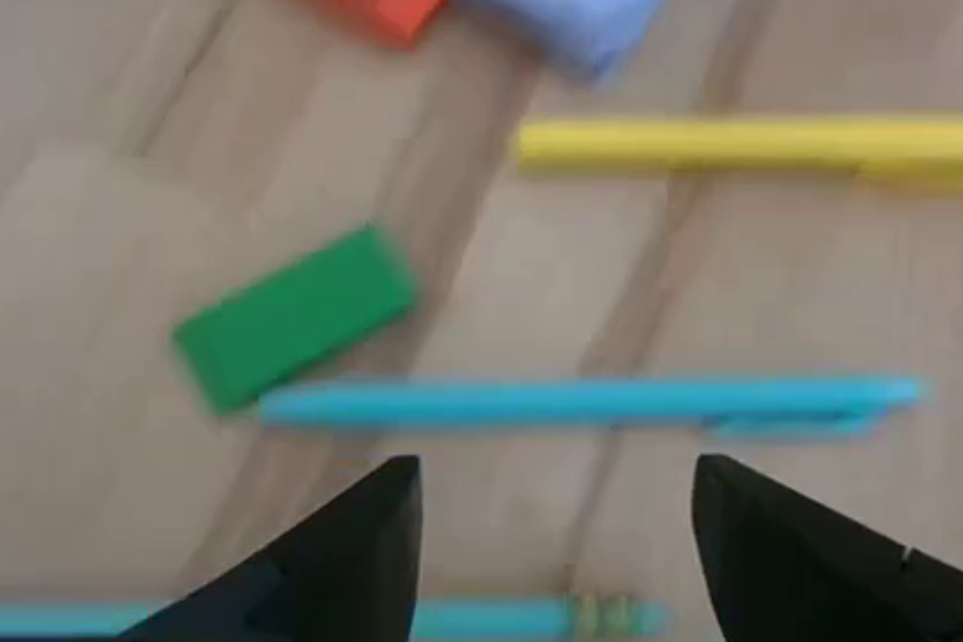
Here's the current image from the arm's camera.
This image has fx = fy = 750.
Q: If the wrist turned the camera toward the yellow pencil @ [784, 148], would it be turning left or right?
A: right
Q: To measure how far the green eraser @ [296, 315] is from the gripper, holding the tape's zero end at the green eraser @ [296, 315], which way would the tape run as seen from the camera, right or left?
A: right
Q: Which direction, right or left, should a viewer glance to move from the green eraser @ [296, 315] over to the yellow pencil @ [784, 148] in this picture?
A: right
